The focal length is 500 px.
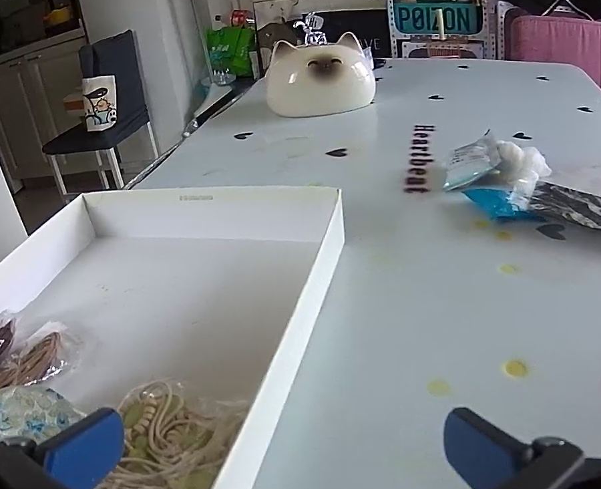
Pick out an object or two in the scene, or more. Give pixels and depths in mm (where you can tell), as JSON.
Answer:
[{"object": "blue-and-white floral pouch", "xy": [23, 414], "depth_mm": 231}, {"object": "blue packet", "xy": [497, 204], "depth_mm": 425}, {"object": "cream bead-and-cord bag", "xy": [170, 427]}, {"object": "shallow white box", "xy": [317, 254]}, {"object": "white cat-shaped bowl", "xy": [320, 80], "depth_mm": 716}, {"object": "tan cord bag", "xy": [37, 354]}]

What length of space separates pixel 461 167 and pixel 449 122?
0.214 meters

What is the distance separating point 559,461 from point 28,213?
9.261 feet

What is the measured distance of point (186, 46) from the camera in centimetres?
226.7

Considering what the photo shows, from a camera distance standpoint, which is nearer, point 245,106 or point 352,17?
point 245,106

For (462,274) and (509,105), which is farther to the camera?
(509,105)

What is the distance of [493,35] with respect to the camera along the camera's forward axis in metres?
1.748

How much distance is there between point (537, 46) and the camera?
1572mm

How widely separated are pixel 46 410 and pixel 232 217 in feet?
0.795

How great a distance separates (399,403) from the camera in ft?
0.881

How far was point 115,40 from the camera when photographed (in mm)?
1928

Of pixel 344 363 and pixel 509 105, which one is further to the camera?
pixel 509 105

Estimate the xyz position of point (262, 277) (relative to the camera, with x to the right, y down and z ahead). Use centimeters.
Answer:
(-2.9, 2.6, 38.8)

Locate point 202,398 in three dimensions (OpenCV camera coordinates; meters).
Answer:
(-0.059, 0.092, 0.285)

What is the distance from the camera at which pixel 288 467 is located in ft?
0.789

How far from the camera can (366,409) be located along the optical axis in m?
0.269

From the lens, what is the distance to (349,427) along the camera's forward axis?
0.259 m

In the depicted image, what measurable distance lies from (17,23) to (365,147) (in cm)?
308.3
